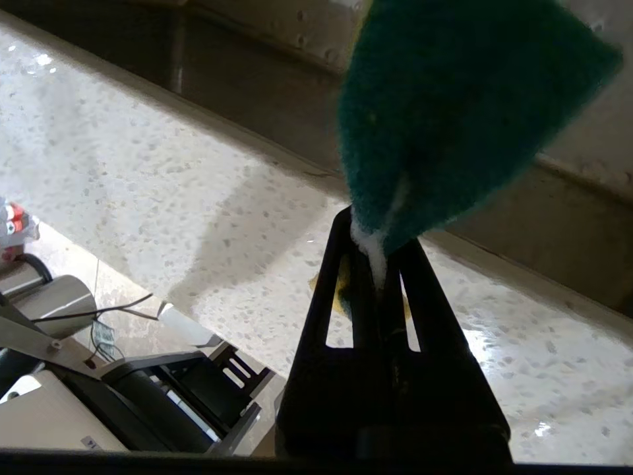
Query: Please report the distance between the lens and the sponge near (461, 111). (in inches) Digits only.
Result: 3.5
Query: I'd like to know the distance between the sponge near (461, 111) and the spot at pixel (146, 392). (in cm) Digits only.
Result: 47.3
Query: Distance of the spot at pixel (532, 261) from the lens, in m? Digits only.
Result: 0.331
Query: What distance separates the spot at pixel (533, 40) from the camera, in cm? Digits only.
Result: 8.6
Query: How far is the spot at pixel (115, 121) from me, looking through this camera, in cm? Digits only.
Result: 20.5
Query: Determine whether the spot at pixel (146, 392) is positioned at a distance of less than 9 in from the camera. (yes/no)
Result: No
